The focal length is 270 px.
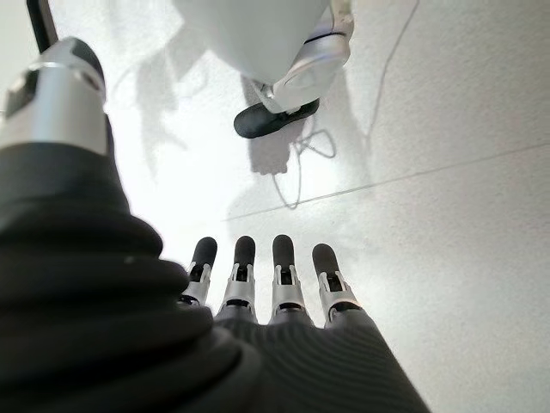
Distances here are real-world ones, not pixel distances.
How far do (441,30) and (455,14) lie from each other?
36 mm

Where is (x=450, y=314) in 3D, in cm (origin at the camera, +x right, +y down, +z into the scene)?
(39.4, 25.1, 56.8)

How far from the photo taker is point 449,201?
547 mm

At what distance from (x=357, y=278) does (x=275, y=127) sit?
1.185ft

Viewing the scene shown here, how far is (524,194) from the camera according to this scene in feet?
1.748

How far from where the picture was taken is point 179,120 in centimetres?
60.5

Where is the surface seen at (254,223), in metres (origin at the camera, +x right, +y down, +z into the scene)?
(-0.005, 0.072, 0.603)

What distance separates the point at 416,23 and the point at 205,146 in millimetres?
469

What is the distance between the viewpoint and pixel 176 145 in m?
0.611

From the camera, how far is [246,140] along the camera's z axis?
23.01 inches

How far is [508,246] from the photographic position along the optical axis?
54.4 centimetres

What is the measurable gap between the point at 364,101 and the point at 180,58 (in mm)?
398

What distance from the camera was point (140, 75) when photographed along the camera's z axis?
1.994ft

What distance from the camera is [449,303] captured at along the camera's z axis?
0.566 m

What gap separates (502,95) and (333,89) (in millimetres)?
306

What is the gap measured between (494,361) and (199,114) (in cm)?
79.9

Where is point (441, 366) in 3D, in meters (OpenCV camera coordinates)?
(0.381, 0.364, 0.578)

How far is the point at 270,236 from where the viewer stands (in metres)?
0.600
